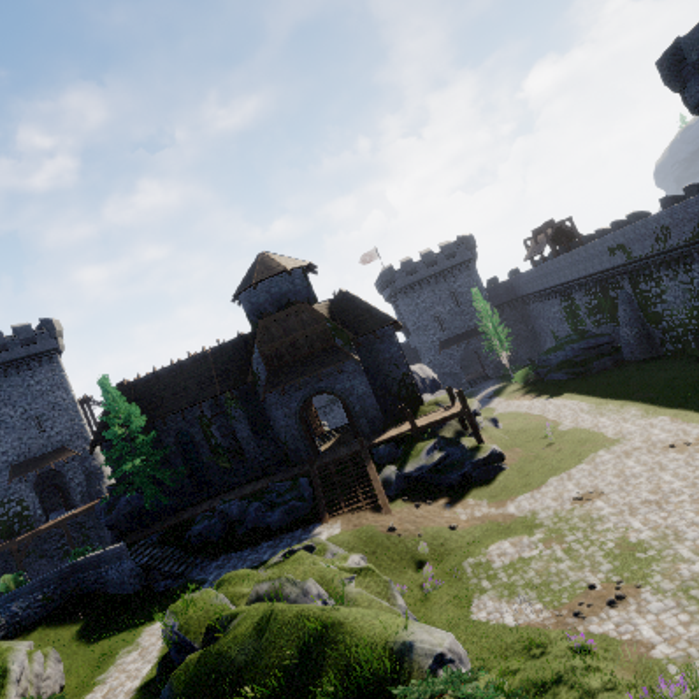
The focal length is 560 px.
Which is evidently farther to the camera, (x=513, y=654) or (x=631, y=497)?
(x=631, y=497)

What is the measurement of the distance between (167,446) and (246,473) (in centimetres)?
543

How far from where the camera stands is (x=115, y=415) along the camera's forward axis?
3446cm

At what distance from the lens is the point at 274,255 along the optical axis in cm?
3926

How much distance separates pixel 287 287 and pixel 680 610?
27631 millimetres

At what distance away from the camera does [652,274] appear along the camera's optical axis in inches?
1726

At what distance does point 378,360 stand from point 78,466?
30690mm

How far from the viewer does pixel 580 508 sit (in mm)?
23386

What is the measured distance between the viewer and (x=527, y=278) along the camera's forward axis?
66065 mm

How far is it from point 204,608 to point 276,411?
17.7 metres

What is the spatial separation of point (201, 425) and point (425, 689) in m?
28.6

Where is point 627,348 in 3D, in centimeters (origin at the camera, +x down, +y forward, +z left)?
(1, 4820, -2236)

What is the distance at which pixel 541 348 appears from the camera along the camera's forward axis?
72.2 metres

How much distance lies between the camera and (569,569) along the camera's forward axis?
749 inches

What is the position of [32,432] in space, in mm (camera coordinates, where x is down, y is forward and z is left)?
(7420, 46996, 28061)

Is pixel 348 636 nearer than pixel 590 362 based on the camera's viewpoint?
Yes

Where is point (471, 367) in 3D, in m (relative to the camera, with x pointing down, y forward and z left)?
(2.60, 77.60, -16.02)

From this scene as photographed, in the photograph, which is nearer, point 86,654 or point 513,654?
point 513,654

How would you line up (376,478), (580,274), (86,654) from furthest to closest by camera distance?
(580,274) > (376,478) > (86,654)

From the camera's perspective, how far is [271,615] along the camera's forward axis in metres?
13.9

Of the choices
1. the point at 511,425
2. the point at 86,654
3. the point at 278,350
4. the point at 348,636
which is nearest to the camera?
the point at 348,636

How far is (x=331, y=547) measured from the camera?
23.3m

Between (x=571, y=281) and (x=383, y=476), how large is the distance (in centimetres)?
3543
